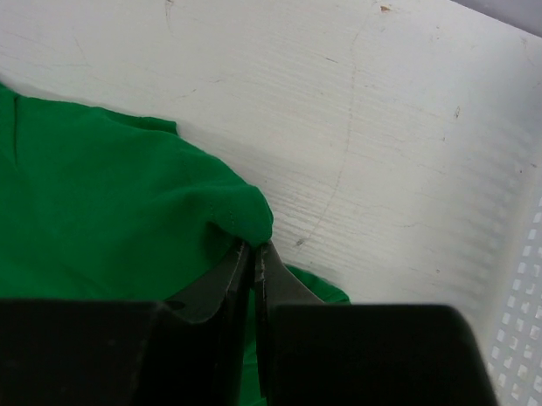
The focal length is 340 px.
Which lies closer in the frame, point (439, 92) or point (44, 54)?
point (44, 54)

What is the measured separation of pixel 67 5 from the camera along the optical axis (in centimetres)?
19.9

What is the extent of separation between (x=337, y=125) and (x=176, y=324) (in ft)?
0.643

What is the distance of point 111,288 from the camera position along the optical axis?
172mm

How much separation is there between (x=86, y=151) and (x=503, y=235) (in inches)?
10.22

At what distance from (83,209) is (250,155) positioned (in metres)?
0.097

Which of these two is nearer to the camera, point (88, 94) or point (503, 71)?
point (88, 94)

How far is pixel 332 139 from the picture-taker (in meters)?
0.214

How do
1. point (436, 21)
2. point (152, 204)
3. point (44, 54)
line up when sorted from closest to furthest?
point (152, 204) < point (44, 54) < point (436, 21)

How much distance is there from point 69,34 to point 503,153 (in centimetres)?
28.0

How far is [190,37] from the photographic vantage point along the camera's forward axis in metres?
0.206

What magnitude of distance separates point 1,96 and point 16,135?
0.076ft

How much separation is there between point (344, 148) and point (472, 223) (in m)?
0.098

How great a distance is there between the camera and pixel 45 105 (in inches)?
7.44

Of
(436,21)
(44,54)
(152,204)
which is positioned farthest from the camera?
(436,21)

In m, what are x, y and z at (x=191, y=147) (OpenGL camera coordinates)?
(-0.042, 0.029, -0.182)

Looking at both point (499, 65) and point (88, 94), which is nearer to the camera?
point (88, 94)

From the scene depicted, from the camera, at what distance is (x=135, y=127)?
19.4 cm

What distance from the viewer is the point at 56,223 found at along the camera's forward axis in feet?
0.574

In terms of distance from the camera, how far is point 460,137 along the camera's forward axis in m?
0.221

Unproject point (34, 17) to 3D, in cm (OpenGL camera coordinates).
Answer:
(-13.8, 10.8, -19.7)

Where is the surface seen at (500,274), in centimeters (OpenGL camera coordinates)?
(15.1, -4.7, -22.3)

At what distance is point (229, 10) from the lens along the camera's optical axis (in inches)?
8.18
